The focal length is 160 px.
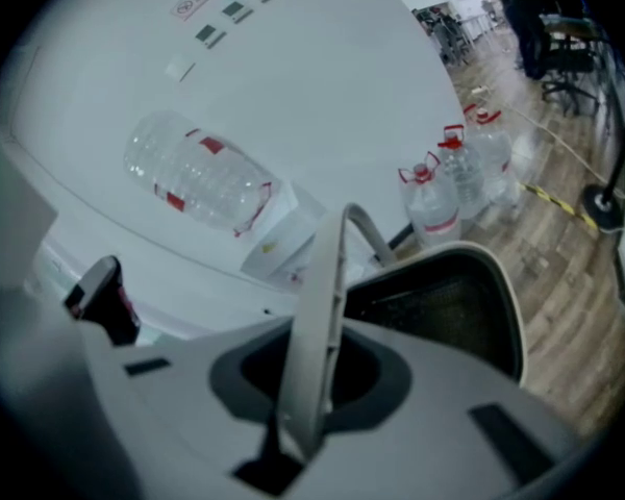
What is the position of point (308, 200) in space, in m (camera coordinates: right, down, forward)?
(-0.013, -0.175, 0.537)

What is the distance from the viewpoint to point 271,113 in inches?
17.36

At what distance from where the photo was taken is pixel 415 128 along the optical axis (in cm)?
53.8

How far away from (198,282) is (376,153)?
3.791ft

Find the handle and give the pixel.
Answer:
(317,322)

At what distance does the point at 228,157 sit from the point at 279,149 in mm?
237

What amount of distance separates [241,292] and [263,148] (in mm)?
807

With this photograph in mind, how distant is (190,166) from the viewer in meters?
0.31

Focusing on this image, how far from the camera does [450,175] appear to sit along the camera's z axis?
1.727 ft

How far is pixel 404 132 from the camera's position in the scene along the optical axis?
54.8 cm

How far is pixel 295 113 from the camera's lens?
1.497 feet

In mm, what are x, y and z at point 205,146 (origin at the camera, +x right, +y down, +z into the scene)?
(-277, -264, 311)

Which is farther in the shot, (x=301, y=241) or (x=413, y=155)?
(x=413, y=155)

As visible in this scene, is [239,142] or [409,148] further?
[409,148]

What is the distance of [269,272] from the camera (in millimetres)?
511

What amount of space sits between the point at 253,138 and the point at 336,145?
0.33m

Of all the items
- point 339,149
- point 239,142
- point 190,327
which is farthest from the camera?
point 190,327

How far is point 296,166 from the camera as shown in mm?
581
